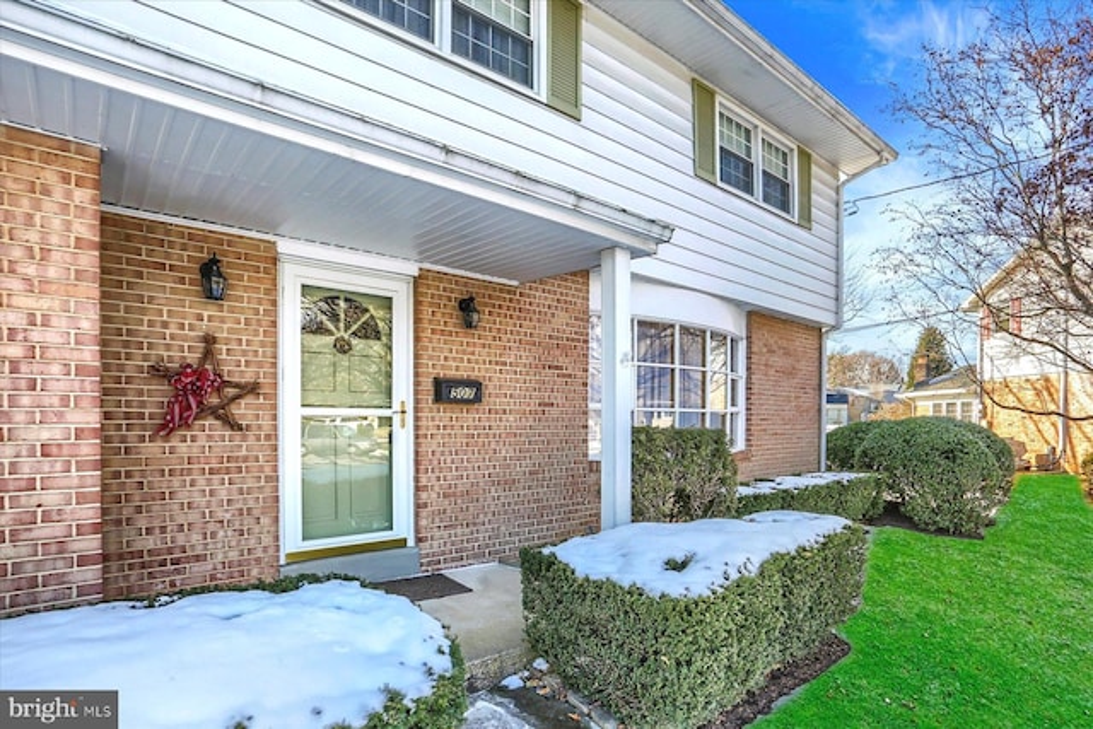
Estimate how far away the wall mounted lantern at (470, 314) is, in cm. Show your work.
Opposite edges: (464, 297), (475, 328)
Actual size: about 31.4 cm
Size in the image = sqrt((475 - 464)^2 + (328 - 297)^2) = 33 px
Focal length: about 600 px
Distance from the camera = focal length * actual size / size in the image = 600 * 31.4 / 33 = 570.9 cm
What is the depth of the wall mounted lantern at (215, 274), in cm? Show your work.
Opposite edges: (210, 254), (220, 301)
Actual size: about 32.8 cm
Size in the image = sqrt((220 - 210)^2 + (301 - 254)^2) = 48 px
Distance from the camera = focal length * actual size / size in the image = 600 * 32.8 / 48 = 410.0 cm
